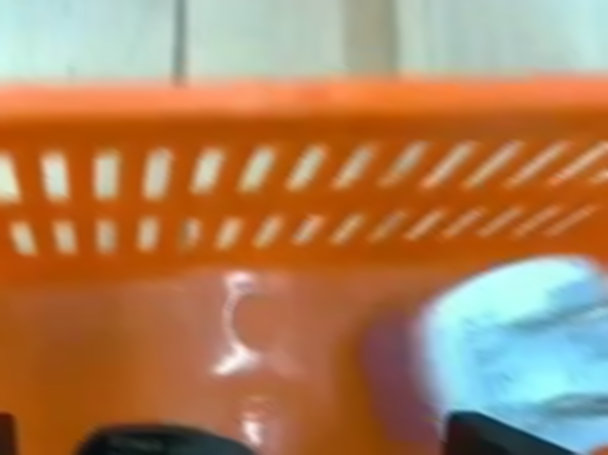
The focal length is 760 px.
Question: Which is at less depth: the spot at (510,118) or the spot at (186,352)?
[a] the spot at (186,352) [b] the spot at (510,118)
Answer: b

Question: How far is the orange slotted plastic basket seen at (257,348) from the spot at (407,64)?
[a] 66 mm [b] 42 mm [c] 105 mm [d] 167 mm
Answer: a

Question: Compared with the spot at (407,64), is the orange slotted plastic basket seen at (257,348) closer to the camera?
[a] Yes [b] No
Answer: a

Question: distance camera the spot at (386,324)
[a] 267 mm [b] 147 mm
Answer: b

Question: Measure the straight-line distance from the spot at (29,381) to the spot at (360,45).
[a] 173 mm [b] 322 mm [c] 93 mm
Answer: c

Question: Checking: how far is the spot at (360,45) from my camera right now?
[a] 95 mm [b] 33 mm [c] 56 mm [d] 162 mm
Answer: d

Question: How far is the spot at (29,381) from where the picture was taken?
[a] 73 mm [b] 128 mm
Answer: b

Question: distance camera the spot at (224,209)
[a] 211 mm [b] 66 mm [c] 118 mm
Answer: c

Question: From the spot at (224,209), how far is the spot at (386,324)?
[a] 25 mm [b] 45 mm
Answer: b

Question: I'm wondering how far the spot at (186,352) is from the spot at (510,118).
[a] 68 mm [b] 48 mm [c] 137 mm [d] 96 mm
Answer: a

